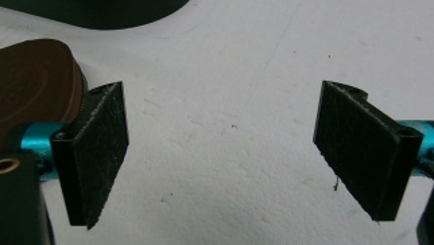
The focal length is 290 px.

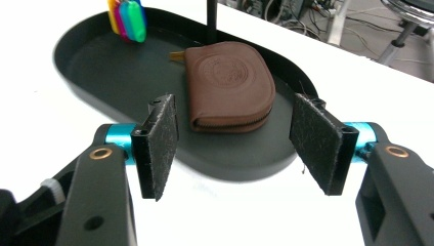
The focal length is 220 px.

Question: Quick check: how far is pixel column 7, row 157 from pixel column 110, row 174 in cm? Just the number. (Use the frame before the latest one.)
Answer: 3.0

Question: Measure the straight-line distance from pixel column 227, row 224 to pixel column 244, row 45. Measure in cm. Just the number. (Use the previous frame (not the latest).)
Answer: 14.4

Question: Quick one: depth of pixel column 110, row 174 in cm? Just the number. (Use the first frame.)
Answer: 9.2

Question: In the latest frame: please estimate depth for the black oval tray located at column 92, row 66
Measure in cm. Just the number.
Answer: 26.9

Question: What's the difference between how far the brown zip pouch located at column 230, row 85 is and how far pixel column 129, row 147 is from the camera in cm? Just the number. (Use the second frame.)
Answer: 13.3

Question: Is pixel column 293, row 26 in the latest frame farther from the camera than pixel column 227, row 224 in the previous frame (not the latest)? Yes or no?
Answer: Yes

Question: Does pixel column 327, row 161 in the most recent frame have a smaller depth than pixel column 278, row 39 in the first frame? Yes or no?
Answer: Yes

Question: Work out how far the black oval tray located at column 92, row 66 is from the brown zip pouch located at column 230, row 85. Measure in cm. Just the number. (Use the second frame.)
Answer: 17.6

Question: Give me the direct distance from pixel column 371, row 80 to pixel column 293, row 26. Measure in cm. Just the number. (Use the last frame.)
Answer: 136.1

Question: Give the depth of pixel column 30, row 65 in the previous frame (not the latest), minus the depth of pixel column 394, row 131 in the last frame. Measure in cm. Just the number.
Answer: -4.1

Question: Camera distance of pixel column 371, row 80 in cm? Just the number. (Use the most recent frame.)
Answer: 27.1

